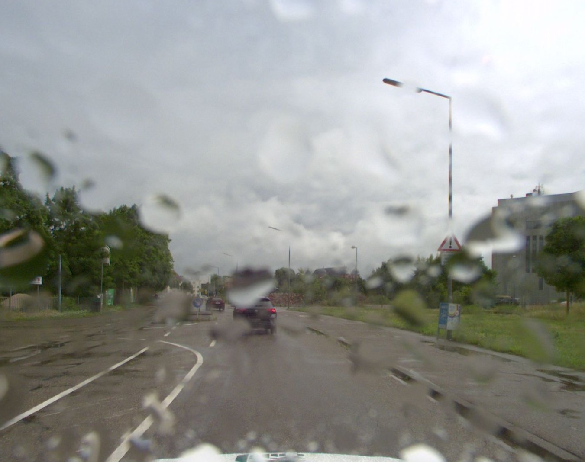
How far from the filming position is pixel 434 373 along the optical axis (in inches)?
305

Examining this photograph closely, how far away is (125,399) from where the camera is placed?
6.09m

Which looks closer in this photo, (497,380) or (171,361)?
(497,380)

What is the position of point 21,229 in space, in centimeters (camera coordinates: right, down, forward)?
(-1606, -5, 2409)

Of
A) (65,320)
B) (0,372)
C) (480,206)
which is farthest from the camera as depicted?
(65,320)

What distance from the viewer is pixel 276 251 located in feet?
143

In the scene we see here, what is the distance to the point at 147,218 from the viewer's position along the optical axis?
183 feet

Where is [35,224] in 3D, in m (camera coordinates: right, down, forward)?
(-15.01, -0.35, 23.78)

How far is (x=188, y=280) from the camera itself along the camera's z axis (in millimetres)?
25503

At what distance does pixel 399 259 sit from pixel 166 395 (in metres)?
10.6

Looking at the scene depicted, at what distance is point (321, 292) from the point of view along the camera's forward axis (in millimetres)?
68687

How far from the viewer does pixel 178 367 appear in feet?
29.4

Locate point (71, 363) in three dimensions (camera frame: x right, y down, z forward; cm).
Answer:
(-542, 316, 957)

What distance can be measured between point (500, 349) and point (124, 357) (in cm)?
1009

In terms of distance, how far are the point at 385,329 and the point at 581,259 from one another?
56.8 feet

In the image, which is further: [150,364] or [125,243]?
[125,243]

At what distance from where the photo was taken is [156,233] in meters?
57.2

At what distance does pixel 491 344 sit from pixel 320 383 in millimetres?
7202

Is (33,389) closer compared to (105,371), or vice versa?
(33,389)

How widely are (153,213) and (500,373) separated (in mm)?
54447

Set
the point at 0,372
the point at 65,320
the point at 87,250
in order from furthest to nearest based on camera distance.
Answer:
the point at 87,250
the point at 65,320
the point at 0,372

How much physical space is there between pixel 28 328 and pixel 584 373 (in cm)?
2212

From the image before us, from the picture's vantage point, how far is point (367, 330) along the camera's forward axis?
1824 centimetres
